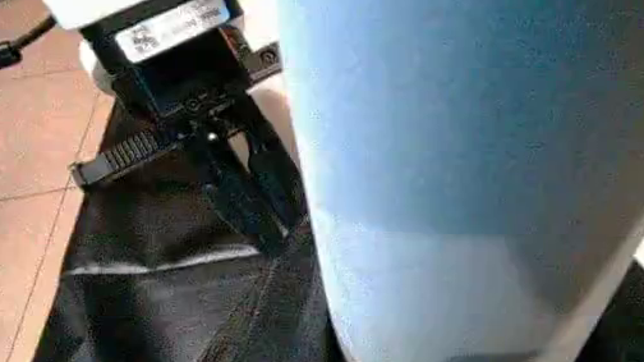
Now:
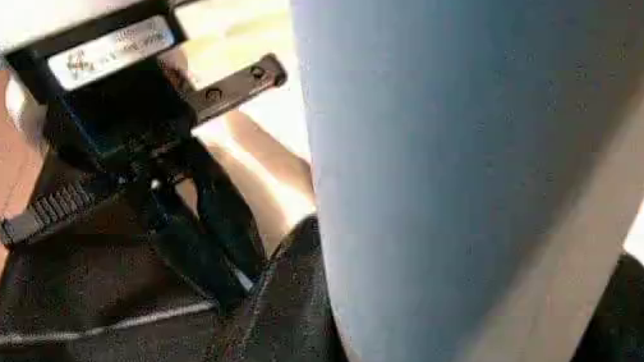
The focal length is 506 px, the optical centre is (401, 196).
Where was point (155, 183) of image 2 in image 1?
[211, 136]
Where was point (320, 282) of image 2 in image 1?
on the gripper
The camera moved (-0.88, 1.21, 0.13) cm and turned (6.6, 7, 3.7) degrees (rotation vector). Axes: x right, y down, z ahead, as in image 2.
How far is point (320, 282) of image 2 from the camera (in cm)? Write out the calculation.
Same point in image 1: it moves with the camera, so can't triangulate
Estimated depth: about 7.9 cm
